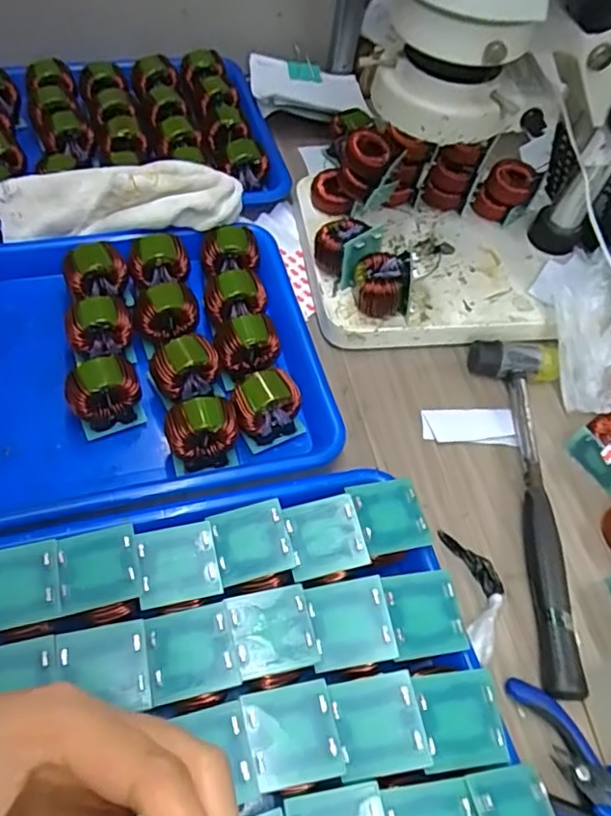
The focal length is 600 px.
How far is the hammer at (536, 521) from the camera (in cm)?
42.4
